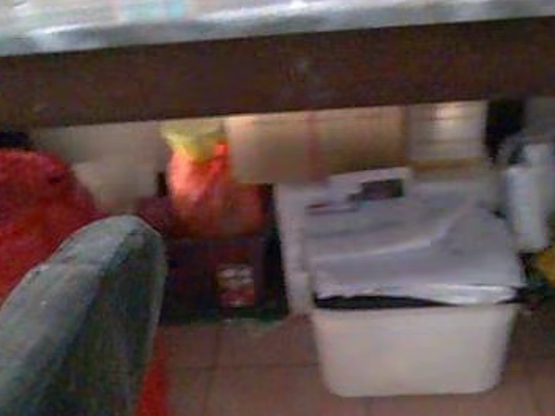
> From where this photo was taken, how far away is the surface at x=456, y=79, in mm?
523
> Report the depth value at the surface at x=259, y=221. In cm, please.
121.1
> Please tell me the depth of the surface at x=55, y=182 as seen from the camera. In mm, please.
866
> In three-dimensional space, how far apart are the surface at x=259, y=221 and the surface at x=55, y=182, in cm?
43.6
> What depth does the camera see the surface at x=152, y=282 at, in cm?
9.4
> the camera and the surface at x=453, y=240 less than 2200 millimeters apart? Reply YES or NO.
YES.
